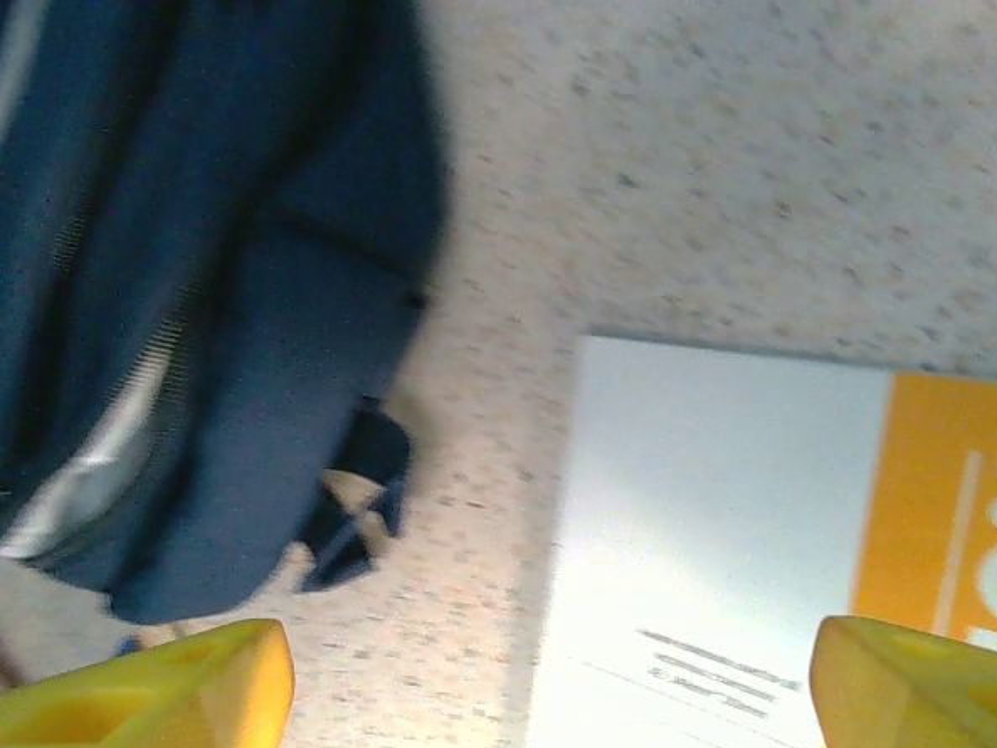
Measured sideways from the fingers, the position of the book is 5.0 centimeters to the right.
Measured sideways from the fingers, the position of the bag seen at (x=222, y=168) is 8.4 centimeters to the left.
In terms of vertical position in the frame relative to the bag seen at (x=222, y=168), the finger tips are further down.
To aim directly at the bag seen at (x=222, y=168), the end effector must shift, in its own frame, up.
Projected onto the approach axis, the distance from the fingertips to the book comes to 6.6 centimeters.
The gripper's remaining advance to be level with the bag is 11.1 centimeters.
